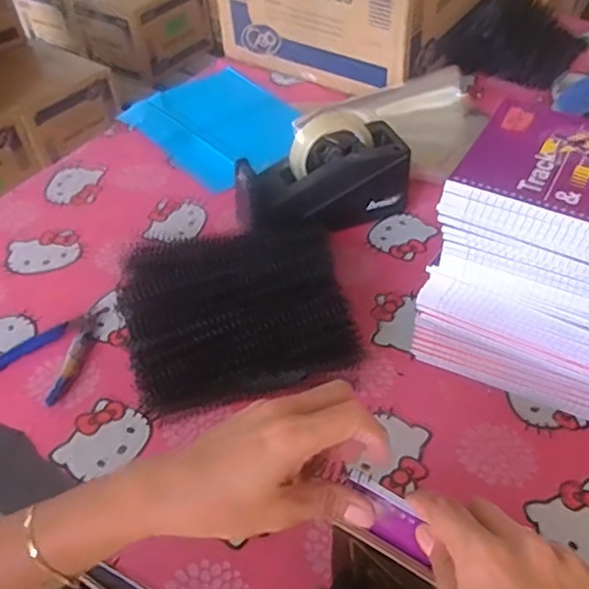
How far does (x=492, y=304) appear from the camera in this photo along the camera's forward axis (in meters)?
0.533

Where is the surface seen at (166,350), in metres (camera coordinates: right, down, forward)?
(-0.116, 0.052, 0.578)

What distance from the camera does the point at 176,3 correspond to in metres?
2.693

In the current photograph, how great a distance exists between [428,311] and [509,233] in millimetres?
124

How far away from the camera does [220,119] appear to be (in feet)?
3.081

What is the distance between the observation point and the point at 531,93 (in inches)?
38.78

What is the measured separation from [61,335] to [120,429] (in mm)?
139

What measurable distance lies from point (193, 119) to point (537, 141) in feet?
1.864

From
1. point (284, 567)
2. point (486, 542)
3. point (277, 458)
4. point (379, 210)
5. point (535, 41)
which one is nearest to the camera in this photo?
point (486, 542)

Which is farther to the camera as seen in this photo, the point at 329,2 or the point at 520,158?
the point at 329,2

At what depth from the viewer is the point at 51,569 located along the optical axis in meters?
0.347

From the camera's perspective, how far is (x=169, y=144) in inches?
35.55

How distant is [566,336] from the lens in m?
0.513

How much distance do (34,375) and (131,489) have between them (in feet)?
1.112

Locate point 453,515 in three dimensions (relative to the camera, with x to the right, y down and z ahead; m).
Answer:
(0.082, 0.113, 0.310)

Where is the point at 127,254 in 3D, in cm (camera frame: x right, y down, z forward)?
(-18.9, -4.5, 72.9)

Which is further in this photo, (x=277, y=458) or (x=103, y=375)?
(x=103, y=375)

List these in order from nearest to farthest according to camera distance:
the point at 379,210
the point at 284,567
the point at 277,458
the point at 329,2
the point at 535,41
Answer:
the point at 277,458
the point at 284,567
the point at 379,210
the point at 329,2
the point at 535,41

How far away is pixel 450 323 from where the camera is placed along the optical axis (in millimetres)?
568

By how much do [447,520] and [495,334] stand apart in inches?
10.86

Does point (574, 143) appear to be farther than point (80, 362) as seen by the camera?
No

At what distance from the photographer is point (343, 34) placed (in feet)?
3.124

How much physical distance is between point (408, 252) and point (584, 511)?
347mm
